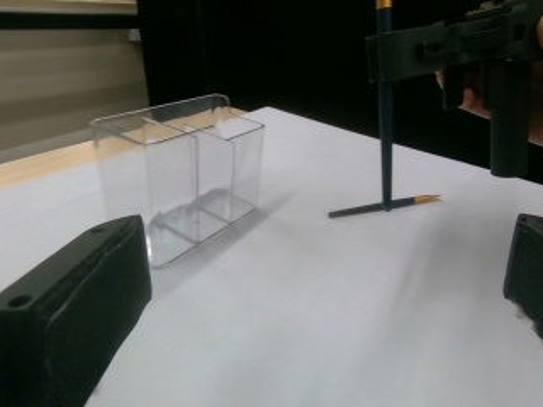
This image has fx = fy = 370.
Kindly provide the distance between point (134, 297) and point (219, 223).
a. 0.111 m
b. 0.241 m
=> b
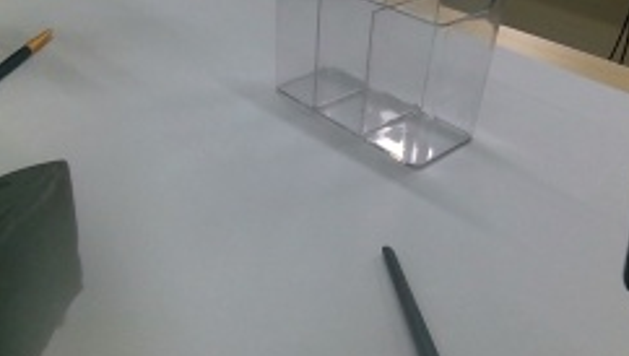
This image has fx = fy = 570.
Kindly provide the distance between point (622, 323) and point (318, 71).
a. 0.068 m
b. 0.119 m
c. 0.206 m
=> c
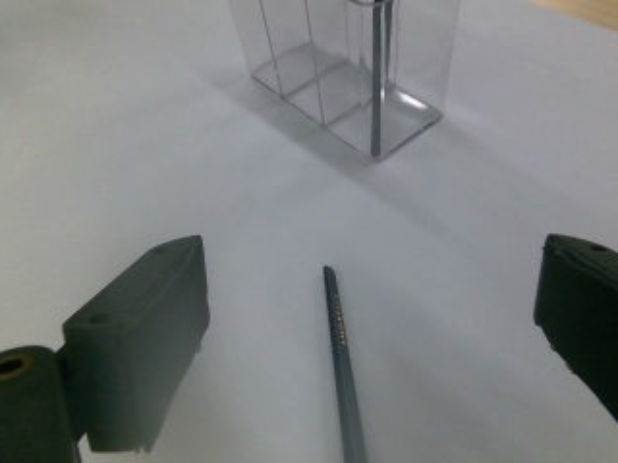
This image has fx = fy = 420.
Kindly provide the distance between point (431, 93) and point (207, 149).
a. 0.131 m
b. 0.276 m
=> a
